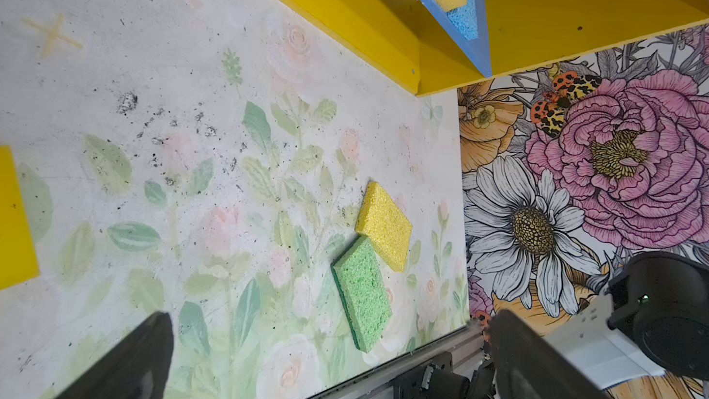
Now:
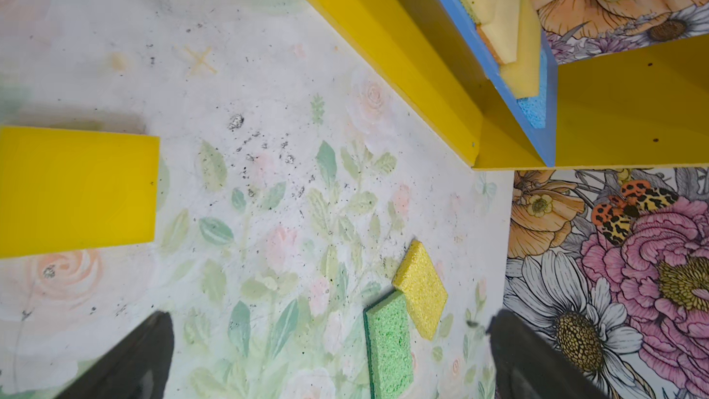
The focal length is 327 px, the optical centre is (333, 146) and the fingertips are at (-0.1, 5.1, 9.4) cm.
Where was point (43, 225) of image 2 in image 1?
out of view
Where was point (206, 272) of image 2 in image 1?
[133, 285]
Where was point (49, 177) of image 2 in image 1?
out of view
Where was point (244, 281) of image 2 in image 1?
[186, 279]
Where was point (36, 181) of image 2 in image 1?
out of view
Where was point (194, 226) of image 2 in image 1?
[102, 238]
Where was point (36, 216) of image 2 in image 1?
out of view
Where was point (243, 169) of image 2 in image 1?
[152, 157]
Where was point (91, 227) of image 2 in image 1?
out of view
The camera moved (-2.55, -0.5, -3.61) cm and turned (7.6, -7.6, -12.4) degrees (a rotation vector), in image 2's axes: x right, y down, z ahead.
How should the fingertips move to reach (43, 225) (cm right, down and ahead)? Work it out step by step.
Same point in image 1: out of view, so can't triangulate
Estimated depth ≈ 19.1 cm
Right of the camera ≈ -17.0 cm
Down from the camera ≈ 4.4 cm
From the fingertips = (right, down, depth) - fingertips = (-17.0, 4.4, 19.1) - (-0.1, 5.1, 9.4) = (-16.9, -0.7, 9.7) cm
Between the fingers? no
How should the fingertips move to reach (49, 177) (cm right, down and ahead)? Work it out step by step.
Same point in image 1: out of view, so can't triangulate
Estimated depth ≈ 19.4 cm
Right of the camera = (x - centre x) × depth / focal length = (49 - 333) × 19.4 / 327 = -16.8 cm
Down from the camera = (y - centre y) × depth / focal length = (177 - 146) × 19.4 / 327 = 1.8 cm
From the fingertips = (right, down, depth) - fingertips = (-16.8, 1.8, 19.4) - (-0.1, 5.1, 9.4) = (-16.7, -3.3, 10.0) cm
Between the fingers? no
